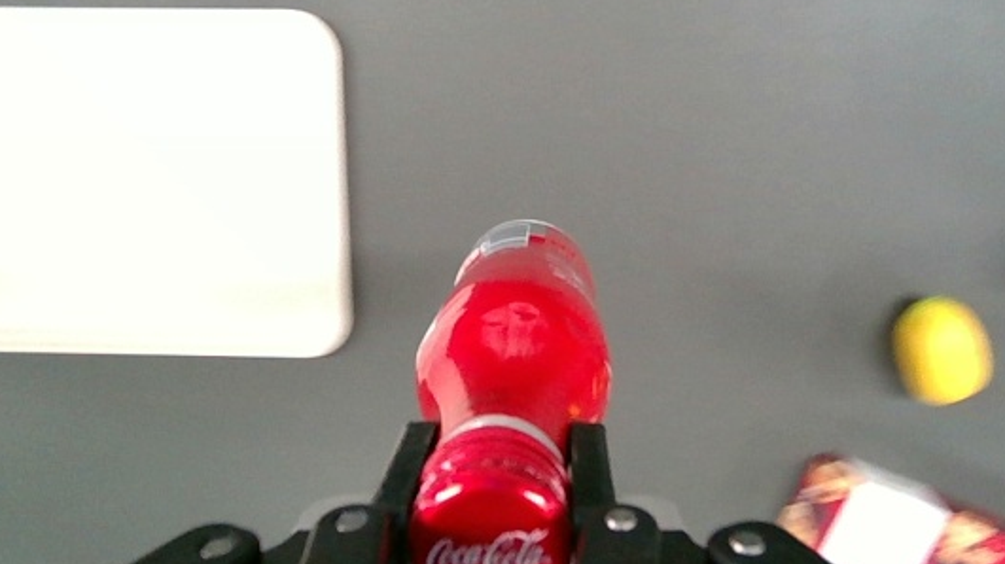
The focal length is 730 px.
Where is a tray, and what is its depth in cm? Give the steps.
Location: (137, 184)
Edge pixels: (137, 353), (141, 11)
Apparent span = sqrt((141 - 137)^2 + (353 - 11)^2) = 342 px
Real span ≈ 25.5 cm
Distance = focal length * real span / apparent span = 730 * 25.5 / 342 = 54.4 cm
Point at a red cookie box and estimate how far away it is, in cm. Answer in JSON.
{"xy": [949, 563], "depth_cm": 53.0}
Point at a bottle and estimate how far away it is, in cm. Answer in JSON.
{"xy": [510, 335], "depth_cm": 15.4}
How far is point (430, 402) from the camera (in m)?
0.156
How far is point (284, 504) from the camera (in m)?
0.571
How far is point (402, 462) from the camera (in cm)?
13.3
